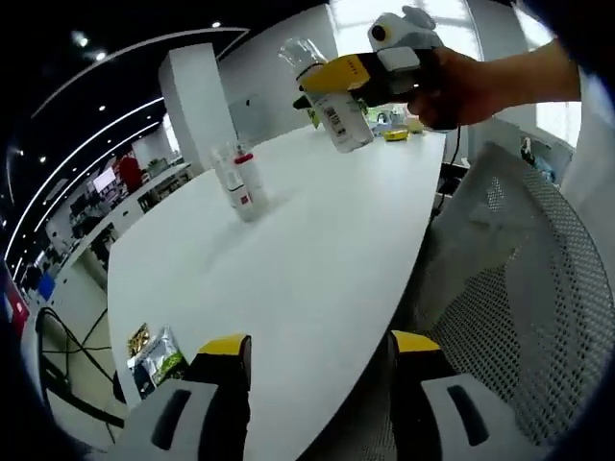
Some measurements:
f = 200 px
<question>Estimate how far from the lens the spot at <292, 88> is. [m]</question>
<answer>Around 2.29 m.</answer>
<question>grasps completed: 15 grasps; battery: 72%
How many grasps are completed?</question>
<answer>15 grasps have been completed.</answer>
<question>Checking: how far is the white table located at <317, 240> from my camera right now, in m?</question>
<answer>Around 0.32 m.</answer>
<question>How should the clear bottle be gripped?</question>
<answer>Hold it gently around the middle so the thin plastic isn't crushed.</answer>
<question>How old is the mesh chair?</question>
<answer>Can't tell from the photo.</answer>
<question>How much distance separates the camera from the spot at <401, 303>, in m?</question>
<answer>Around 0.21 m.</answer>
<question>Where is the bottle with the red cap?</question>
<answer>It is standing on the white table, next to another bottle.</answer>
